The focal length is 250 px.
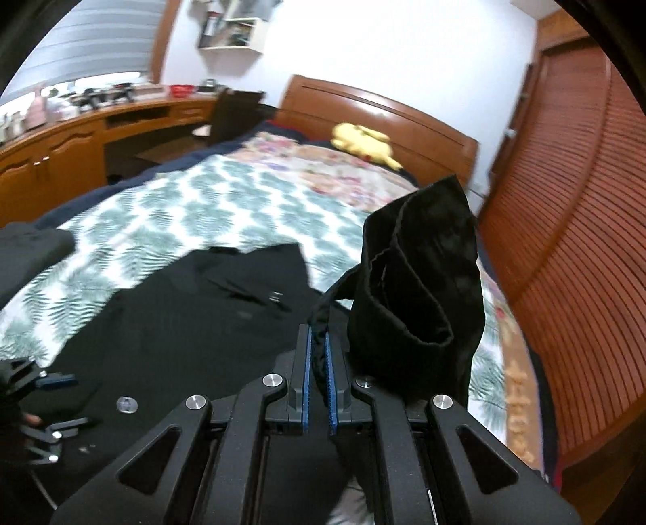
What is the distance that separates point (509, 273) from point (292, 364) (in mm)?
1129

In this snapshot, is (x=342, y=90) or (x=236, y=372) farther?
(x=342, y=90)

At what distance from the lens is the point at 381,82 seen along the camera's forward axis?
1350mm

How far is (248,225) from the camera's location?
0.64 meters

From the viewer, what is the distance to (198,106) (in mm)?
1318

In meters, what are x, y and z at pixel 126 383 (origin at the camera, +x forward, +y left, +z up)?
(0.244, 0.265, -0.162)

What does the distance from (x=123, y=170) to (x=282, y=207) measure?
1.13 m

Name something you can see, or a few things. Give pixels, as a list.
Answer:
- sleeve (420, 291)

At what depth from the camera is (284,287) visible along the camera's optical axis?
0.47 meters

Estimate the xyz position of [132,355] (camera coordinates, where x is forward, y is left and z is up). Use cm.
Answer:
(27.9, 27.3, -13.0)

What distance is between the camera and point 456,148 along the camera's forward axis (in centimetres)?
138.1

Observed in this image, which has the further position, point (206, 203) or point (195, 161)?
point (195, 161)

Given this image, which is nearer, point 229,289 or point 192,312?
point 192,312

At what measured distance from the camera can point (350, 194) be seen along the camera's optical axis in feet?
3.49

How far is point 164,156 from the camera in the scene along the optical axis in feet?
3.59

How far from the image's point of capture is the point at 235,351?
35.5 cm

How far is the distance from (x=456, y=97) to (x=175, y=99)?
191.3cm

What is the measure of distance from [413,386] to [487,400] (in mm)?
464
